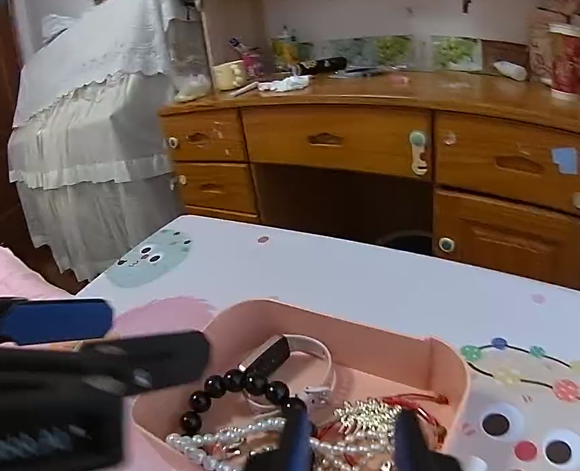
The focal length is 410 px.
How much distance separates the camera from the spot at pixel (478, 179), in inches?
I'd estimate 28.4 in.
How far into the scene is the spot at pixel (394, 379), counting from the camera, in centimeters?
The spot at pixel (394, 379) sits about 25.2 cm away.
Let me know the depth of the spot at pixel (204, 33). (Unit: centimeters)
About 125.7 cm.
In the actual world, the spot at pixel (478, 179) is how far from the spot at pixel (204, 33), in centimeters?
About 102.7 cm apart.
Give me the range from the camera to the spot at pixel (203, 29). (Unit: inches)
The depth is 49.8 in.
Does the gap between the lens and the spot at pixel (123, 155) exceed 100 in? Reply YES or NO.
NO
